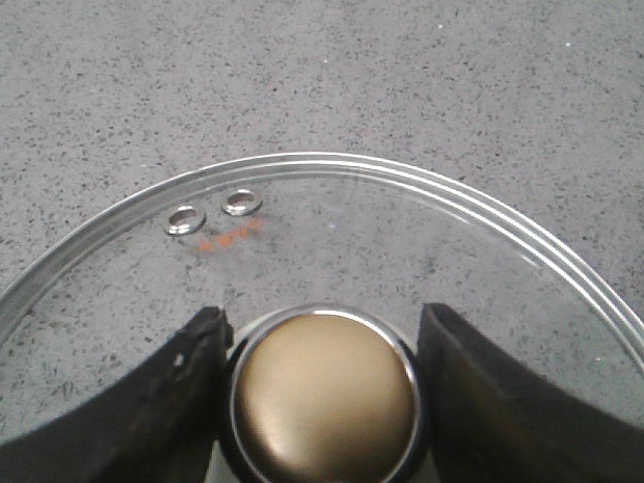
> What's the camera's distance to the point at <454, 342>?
About 3.7 inches
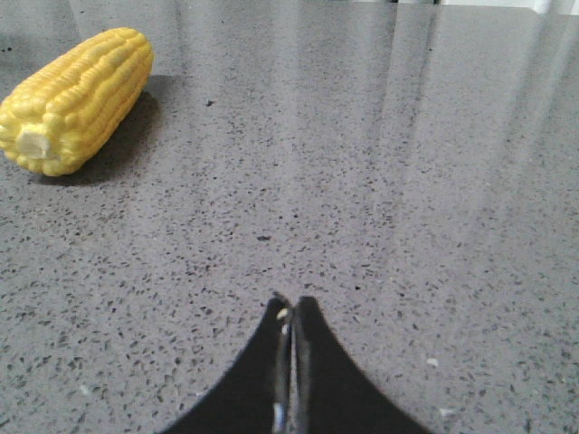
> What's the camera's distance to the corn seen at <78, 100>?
About 8.8 inches
